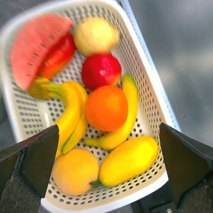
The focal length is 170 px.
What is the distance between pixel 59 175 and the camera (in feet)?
0.933

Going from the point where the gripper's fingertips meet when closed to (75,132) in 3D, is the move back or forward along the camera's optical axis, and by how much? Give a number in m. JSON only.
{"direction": "forward", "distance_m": 0.139}

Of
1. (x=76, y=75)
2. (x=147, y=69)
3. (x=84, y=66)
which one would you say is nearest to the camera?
(x=147, y=69)

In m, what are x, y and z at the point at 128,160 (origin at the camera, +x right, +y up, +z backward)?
(0.036, -0.091, -0.291)

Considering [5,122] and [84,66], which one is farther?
[5,122]

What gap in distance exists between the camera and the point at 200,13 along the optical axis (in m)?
0.394

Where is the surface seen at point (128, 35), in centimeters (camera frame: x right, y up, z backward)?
(3.8, 12.6, -30.6)

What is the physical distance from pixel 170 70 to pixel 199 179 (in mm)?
329

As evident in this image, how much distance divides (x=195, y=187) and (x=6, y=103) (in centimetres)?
29.5

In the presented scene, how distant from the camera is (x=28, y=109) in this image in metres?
0.327

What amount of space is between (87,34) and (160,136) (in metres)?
0.246

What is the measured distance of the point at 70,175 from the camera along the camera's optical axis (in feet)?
0.914

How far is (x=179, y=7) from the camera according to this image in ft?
1.308

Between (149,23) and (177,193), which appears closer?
(177,193)

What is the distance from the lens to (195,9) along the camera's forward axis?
15.59 inches

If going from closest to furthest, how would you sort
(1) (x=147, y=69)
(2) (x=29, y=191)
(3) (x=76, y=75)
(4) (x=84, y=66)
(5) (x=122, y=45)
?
(2) (x=29, y=191) → (1) (x=147, y=69) → (4) (x=84, y=66) → (5) (x=122, y=45) → (3) (x=76, y=75)

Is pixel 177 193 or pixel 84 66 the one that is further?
pixel 84 66

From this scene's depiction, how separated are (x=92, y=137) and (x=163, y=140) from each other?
0.773ft

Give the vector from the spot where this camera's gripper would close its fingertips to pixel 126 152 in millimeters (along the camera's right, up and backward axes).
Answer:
(32, -59, -149)

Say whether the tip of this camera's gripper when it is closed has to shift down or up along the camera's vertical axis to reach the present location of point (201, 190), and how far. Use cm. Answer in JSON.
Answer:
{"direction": "down", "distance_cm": 2.0}

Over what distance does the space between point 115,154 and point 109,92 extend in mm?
110

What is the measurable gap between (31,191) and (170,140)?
0.094 metres

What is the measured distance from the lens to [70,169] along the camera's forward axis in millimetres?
281

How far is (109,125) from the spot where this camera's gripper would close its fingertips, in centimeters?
12.9

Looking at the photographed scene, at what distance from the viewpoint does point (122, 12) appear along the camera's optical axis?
0.305 meters

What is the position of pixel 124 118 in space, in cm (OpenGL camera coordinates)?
(3.0, -2.0, -28.4)

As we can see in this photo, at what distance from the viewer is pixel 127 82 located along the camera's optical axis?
341 millimetres
